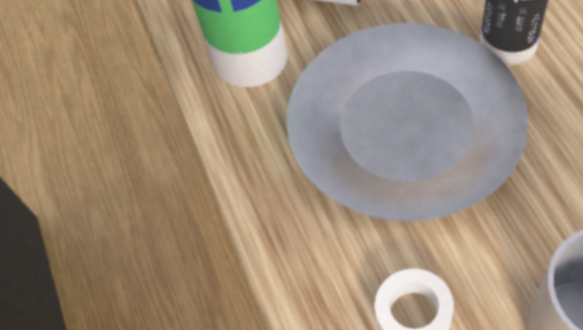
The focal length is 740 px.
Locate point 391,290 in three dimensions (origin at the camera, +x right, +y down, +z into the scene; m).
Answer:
(0.064, 0.081, 0.472)

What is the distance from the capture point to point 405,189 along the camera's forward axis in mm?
522

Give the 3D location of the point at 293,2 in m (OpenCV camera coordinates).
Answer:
(0.003, -0.139, 0.640)

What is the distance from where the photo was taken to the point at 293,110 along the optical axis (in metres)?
0.560

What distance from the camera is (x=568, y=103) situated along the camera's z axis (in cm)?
55.3

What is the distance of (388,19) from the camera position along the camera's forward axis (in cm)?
61.8

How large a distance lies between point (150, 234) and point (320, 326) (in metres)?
1.070

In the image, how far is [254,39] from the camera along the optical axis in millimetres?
554

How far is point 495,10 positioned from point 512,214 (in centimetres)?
15.4

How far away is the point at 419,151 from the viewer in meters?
0.542

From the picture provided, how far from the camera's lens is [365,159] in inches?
21.42

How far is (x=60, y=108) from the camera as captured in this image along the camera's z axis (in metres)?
1.708

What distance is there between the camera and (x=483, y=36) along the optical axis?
57.7 cm

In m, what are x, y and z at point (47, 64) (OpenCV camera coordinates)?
(-0.549, -0.227, 1.780)
